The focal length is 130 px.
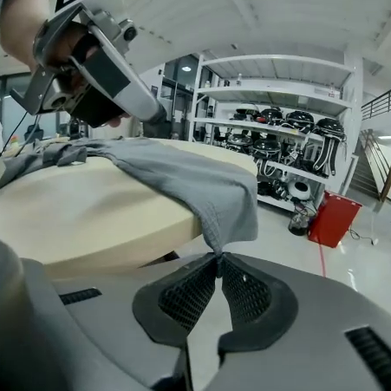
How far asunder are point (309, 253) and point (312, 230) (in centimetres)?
26.2

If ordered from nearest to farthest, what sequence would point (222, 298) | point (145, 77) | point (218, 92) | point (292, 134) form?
point (222, 298) → point (292, 134) → point (218, 92) → point (145, 77)

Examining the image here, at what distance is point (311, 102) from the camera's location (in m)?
0.88

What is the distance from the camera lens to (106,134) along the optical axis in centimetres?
311.8

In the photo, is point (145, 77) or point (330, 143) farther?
point (145, 77)

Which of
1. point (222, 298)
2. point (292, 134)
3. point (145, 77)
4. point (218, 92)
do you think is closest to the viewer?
point (222, 298)

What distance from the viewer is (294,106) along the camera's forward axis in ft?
3.95

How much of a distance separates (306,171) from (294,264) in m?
0.97

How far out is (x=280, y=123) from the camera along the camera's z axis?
1.10 m

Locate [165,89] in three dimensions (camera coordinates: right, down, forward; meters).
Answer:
(-1.359, -4.212, 4.424)

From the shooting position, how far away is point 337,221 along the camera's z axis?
2.578ft

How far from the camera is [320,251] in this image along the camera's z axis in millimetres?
863

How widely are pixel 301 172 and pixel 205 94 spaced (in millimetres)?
1676

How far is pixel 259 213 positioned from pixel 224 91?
1632 mm

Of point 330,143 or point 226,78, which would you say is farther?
point 226,78

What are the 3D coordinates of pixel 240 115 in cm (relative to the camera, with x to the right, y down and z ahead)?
(50.4, -94.6, 133.8)

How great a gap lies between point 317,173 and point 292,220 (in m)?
0.60

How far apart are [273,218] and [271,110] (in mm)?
1296

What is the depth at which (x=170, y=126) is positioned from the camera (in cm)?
215.4

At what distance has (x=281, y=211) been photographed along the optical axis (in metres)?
1.50

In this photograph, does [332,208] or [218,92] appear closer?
[332,208]

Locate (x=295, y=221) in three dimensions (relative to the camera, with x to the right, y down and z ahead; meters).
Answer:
(1.040, 0.286, 1.134)

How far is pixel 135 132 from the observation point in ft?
12.83
